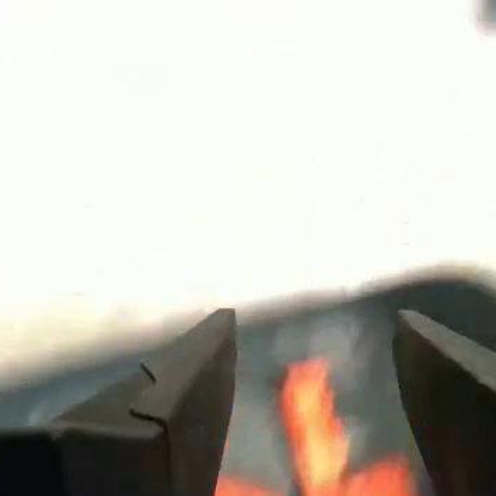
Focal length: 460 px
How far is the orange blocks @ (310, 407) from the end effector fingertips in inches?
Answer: 7.1 inches
